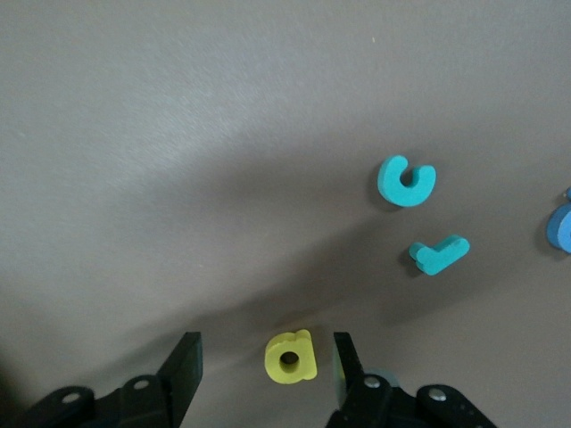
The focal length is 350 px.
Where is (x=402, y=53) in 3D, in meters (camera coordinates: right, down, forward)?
(0.052, -0.075, 0.155)

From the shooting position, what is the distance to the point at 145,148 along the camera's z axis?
154 millimetres

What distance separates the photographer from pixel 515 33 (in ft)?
0.516

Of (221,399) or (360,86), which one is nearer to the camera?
(360,86)

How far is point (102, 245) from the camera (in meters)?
0.161

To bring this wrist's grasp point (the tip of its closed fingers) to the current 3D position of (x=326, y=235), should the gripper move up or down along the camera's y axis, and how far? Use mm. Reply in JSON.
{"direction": "up", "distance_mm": 54}

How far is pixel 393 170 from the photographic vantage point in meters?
0.158

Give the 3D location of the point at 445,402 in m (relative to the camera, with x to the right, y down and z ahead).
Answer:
(0.046, 0.054, 0.100)

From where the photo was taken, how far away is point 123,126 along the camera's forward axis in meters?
0.152

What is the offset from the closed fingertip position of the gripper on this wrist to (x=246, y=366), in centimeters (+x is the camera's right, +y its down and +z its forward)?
(-1.1, 1.5, 1.3)

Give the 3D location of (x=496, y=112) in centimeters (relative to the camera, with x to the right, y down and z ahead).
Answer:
(9.9, -5.0, 16.3)

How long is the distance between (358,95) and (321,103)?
1.7 cm

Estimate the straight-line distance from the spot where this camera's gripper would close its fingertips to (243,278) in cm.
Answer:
3.5

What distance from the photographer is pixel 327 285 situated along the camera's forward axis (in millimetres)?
173

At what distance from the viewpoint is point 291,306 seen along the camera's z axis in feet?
0.569

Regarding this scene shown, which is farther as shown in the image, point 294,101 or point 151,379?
point 294,101

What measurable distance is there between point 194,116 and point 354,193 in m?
0.081

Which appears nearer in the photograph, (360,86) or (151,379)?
(151,379)

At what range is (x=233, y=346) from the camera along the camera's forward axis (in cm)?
17.5

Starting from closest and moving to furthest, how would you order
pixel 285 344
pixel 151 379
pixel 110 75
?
pixel 151 379 → pixel 110 75 → pixel 285 344

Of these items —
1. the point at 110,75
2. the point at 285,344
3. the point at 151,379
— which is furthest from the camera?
the point at 285,344

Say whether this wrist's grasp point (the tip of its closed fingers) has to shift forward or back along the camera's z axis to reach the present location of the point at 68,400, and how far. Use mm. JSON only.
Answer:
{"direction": "back", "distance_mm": 63}

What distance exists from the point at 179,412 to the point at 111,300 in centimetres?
6.8

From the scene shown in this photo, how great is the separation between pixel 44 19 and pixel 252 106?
9.2cm

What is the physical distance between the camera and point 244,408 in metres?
0.182

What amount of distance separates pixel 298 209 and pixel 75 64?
115mm

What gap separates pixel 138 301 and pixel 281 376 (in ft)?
0.261
